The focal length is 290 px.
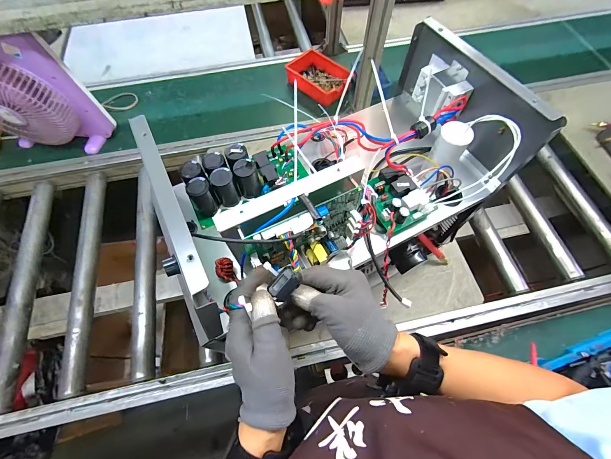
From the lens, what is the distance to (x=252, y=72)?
3.409 feet

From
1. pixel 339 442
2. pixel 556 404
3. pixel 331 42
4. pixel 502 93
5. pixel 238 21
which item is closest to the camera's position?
pixel 339 442

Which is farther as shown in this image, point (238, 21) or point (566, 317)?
point (238, 21)

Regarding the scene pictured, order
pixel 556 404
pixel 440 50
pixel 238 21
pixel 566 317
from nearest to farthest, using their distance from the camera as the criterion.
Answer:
pixel 556 404, pixel 440 50, pixel 566 317, pixel 238 21

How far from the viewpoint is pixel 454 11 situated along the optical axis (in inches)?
50.35

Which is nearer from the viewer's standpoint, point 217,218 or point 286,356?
point 286,356

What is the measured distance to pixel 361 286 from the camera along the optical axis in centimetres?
30.0

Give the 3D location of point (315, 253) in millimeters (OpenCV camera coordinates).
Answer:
(12, 31, 374)

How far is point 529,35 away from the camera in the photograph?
4.131 ft

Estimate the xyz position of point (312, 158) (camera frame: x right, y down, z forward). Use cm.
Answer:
(1.1, -12.5, 51.0)

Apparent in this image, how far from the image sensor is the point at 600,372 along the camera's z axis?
0.54m

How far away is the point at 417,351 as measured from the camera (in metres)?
0.29

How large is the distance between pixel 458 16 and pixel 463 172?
47.37 inches

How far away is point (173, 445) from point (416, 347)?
137.7 centimetres

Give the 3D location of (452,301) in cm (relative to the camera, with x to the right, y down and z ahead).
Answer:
(33.7, 16.5, 66.8)

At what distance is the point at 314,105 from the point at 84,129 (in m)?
0.69

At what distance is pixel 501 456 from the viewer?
188 mm

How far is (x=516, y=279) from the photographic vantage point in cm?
71.0

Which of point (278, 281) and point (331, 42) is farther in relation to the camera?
point (331, 42)

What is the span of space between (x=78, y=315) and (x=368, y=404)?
28.35 inches

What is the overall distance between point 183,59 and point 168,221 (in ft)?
3.46

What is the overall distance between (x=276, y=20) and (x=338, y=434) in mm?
1911

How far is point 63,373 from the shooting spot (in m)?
0.63
